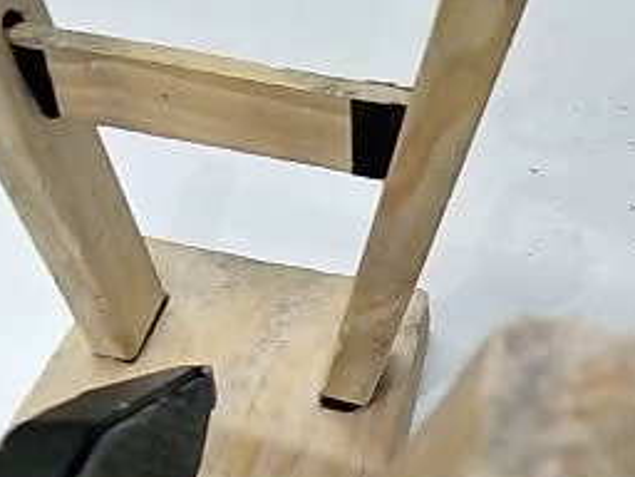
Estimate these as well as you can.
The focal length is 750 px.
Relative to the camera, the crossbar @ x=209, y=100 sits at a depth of 21.9cm.
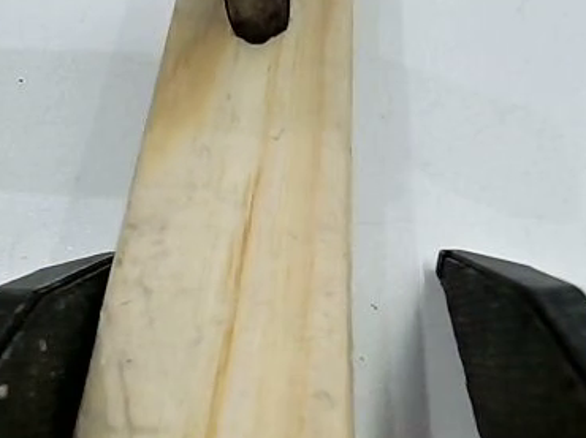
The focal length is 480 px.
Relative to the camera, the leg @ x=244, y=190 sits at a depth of 8.4cm.
